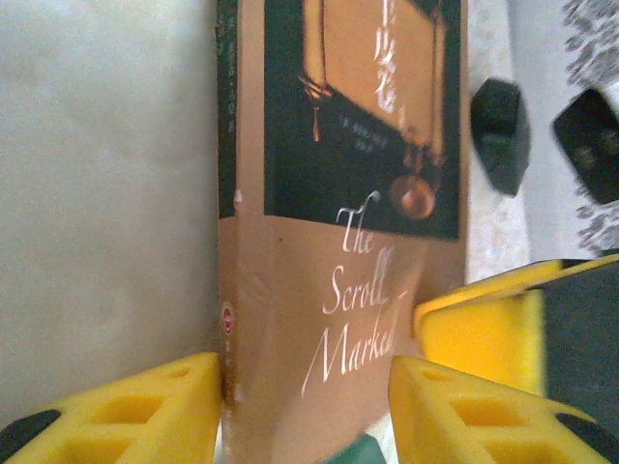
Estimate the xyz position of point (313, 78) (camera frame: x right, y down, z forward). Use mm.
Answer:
(3, -44, 107)

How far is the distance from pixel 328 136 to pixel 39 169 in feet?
0.24

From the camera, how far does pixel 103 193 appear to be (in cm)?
8.4

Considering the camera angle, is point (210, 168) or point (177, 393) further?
point (210, 168)

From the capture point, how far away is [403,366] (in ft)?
0.27

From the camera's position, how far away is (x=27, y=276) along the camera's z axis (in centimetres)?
7.3

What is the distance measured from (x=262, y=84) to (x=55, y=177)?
0.05 meters

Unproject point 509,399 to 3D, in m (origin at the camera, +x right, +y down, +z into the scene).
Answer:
(0.038, 0.030, 0.070)

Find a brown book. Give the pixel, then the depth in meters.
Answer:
(319, 319), 0.106 meters

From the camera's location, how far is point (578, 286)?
96mm

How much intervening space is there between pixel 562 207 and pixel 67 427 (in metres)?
0.50

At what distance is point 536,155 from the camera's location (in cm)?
43.3

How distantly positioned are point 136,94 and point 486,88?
254 mm

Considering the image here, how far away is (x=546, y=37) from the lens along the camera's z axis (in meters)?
0.41

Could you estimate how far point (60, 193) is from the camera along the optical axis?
0.08 m

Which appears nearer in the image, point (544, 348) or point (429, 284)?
point (544, 348)

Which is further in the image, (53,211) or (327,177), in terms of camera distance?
(327,177)

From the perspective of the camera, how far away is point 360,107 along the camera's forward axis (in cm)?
12.5
